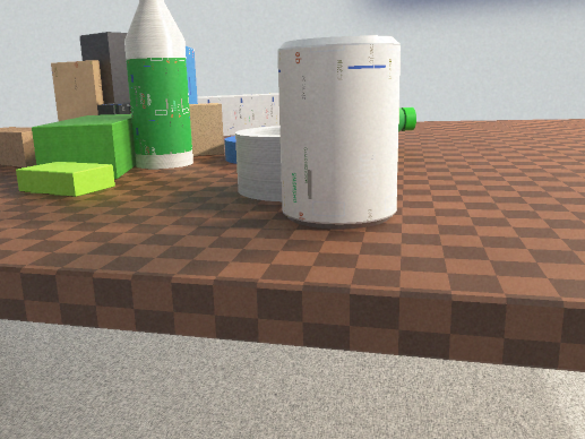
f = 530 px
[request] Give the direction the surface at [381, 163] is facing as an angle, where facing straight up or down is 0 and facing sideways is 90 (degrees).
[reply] 90°
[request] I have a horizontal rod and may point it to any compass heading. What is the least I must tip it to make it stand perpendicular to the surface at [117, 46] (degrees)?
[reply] 0°
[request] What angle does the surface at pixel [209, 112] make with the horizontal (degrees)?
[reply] 90°
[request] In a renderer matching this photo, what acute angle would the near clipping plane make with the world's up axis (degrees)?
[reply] 15°
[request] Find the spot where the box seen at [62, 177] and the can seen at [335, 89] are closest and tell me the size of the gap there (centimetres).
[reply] 18.6cm
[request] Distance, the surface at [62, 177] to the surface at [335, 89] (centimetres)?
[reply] 25.6cm
